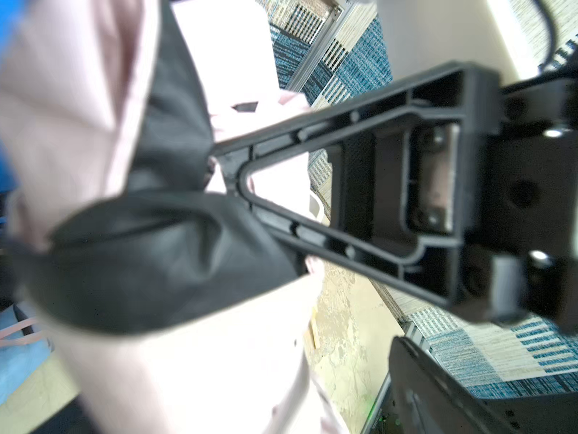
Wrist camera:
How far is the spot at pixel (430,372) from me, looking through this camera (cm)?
~8.1 cm.
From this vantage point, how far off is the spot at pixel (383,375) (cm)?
~51.7 cm.
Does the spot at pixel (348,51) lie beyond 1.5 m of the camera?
No.
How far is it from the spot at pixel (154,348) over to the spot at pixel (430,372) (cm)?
~8.3 cm.
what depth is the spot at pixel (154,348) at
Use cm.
~5.0 cm.
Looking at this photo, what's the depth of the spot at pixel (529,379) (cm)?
~55.7 cm.
